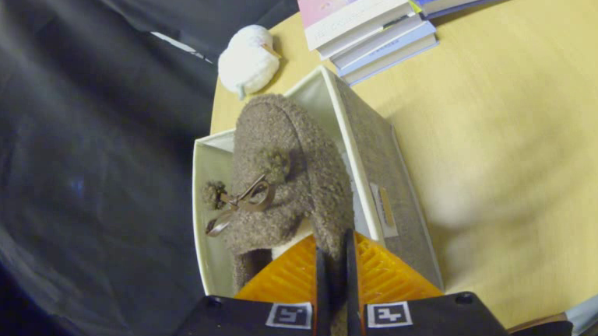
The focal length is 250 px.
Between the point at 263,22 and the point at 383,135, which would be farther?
the point at 263,22

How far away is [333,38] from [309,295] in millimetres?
330

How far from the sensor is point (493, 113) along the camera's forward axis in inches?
9.21

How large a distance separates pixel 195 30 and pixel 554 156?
3.132ft

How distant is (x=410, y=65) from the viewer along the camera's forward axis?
31.8cm

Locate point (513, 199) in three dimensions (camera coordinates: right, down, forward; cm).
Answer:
(23.0, 4.9, 20.6)

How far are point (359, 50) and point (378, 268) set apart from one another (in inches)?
12.95

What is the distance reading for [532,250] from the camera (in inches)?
6.96

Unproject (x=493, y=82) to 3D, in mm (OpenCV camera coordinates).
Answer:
(243, -119, 236)

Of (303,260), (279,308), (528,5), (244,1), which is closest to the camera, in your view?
(279,308)

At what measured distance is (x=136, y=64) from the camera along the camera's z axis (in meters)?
0.590

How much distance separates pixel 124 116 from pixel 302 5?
53.9cm

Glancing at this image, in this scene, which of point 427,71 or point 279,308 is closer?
point 279,308

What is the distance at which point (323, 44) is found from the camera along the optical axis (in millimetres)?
305

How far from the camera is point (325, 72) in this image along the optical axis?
18.1 centimetres

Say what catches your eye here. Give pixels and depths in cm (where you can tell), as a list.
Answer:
- shoe [290,176]
- desk [559,145]: 17.3 cm
- open storage box [372,161]

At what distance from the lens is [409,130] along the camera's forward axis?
305 millimetres

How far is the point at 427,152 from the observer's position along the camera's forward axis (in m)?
0.284
